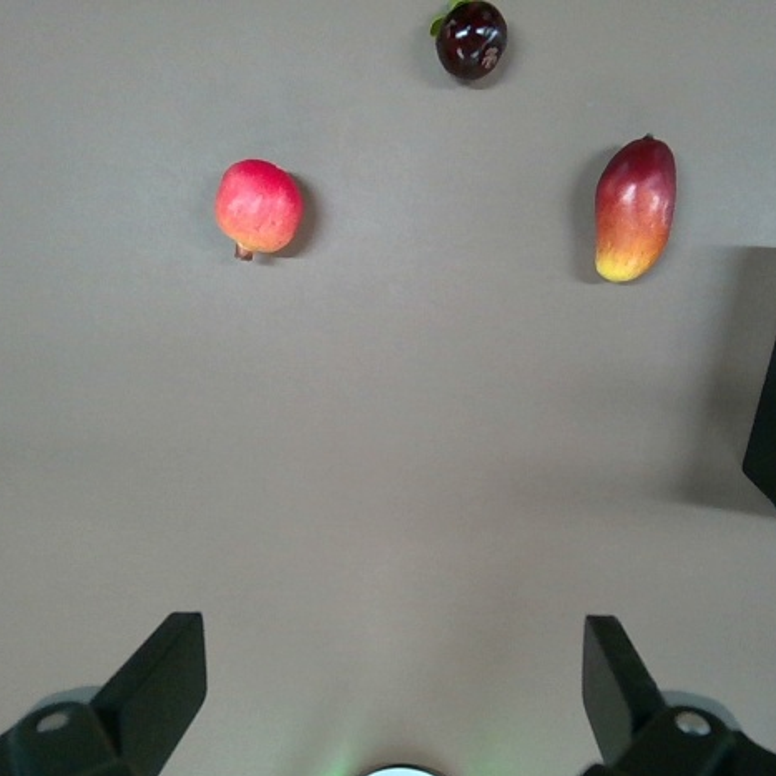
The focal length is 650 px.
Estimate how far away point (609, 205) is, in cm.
54.8
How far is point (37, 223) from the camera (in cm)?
63.0
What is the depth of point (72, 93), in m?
0.606
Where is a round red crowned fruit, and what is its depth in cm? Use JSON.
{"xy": [256, 203], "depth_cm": 54.9}
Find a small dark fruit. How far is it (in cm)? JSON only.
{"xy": [471, 32], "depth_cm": 52.9}
